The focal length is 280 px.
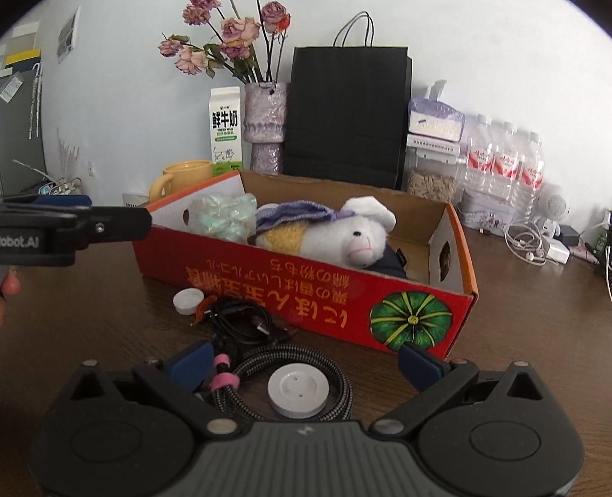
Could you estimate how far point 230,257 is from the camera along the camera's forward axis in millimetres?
218

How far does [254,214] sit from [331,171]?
38.3 cm

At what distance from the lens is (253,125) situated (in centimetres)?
57.2

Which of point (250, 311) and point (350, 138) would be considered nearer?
point (250, 311)

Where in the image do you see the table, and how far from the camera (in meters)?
(536,325), 0.240 meters

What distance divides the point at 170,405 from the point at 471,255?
424mm

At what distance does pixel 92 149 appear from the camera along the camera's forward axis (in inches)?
43.46

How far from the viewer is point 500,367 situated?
0.646 feet

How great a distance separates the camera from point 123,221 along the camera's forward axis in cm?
12.7

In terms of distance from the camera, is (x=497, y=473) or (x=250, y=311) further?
(x=250, y=311)

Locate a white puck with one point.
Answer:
(297, 389)

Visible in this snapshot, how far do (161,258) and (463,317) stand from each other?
0.876 ft

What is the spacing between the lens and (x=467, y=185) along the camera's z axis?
493 mm

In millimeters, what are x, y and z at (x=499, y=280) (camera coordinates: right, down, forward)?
(256, 6, 317)

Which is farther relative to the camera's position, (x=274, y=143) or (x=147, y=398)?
(x=274, y=143)

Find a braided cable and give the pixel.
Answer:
(337, 373)

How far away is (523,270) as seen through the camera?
1.131 feet

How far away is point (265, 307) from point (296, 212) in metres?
0.09

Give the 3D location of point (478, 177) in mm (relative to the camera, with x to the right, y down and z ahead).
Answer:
(351, -203, 482)

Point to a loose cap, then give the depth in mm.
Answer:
(187,301), 243 mm

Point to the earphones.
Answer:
[528, 244]

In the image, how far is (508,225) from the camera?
0.44 meters
